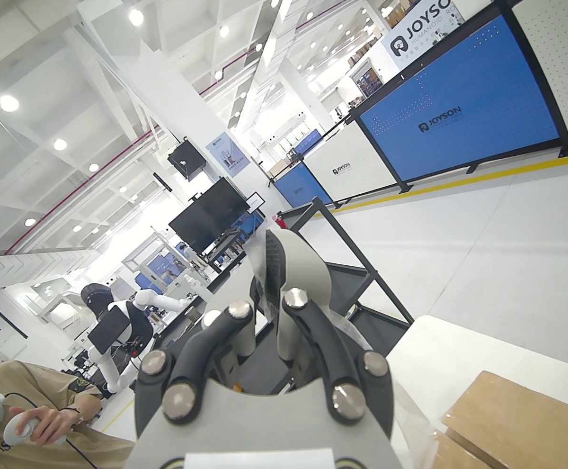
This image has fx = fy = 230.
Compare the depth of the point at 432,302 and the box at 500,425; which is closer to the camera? the box at 500,425
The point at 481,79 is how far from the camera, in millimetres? 1551 millimetres
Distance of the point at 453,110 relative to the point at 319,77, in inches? 187.0 inches
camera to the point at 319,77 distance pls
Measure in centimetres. 555.1 centimetres
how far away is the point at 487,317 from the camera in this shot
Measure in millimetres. 1079 millimetres
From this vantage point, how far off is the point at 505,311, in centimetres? 104.0 centimetres
